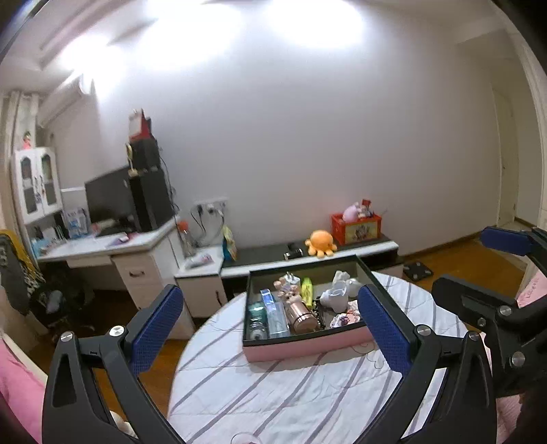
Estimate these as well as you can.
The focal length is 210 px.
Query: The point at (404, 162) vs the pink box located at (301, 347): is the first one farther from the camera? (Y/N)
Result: Y
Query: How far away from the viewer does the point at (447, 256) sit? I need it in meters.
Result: 1.499 meters
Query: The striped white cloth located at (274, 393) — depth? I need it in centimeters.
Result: 23.9 centimeters
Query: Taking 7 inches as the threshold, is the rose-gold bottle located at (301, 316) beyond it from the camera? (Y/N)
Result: Y
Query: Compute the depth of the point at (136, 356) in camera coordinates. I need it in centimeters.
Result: 6.1 centimeters
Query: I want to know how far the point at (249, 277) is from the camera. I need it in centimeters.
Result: 48.4 centimeters
